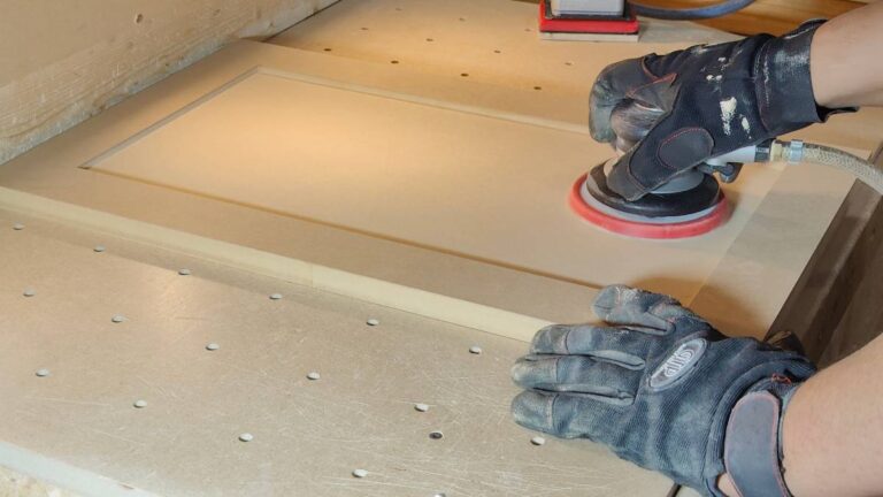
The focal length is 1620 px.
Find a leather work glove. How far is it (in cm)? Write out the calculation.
Pixel: (700, 104)
Edge pixels: (594, 138), (808, 67)
Span in pixels = √((808 - 594)² + (138 - 67)²) = 225 px
Real span ≈ 20.5 cm
Distance = focal length × real span / span in pixels = 1620 × 20.5 / 225 = 147.6 cm
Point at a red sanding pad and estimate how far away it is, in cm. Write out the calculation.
Pixel: (647, 227)
Edge pixels: (570, 206), (722, 223)
Span in pixels = √((722 - 570)² + (223 - 206)²) = 153 px
Real span ≈ 14.8 cm
Distance = focal length × real span / span in pixels = 1620 × 14.8 / 153 = 156.7 cm
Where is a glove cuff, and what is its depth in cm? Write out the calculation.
Pixel: (789, 82)
Edge pixels: (789, 32), (789, 131)
Span in pixels = 131 - 32 = 99 px
Real span ≈ 8.9 cm
Distance = focal length × real span / span in pixels = 1620 × 8.9 / 99 = 145.6 cm
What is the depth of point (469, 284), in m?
1.465
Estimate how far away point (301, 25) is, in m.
2.126
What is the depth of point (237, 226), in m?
1.540
